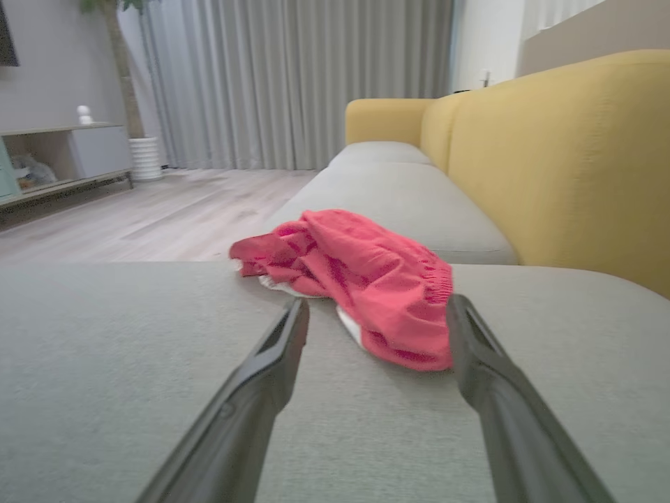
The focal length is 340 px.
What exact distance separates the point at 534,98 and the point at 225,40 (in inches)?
140.61

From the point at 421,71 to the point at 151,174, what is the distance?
8.784 feet

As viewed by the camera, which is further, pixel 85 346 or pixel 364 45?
pixel 364 45

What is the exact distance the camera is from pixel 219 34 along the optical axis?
3.51 metres

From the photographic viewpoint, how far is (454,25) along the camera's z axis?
3.17 m

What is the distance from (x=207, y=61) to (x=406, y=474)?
4.14m

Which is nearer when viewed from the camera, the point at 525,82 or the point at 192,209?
the point at 525,82

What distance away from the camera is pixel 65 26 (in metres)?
2.77

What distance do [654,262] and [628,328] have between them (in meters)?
0.34

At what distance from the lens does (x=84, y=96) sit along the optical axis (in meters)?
2.94

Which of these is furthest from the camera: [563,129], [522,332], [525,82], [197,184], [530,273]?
[197,184]

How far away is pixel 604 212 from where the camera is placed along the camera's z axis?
530 mm

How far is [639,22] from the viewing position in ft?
2.60

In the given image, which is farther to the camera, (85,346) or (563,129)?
(563,129)

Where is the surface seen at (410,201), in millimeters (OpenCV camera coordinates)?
(194, -127, 875)

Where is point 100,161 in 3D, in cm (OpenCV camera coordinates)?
(-165.6, -63.5, 264.1)

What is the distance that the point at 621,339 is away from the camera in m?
0.30

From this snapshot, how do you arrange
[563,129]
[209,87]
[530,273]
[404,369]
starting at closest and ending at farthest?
[404,369]
[530,273]
[563,129]
[209,87]

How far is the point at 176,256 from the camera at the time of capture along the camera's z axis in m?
1.58

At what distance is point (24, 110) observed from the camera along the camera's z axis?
2.48 m

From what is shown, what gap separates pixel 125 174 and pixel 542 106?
124.12 inches

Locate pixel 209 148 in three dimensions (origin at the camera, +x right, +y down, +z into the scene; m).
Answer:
(-1.310, -1.079, 3.878)

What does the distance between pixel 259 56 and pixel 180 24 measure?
793mm
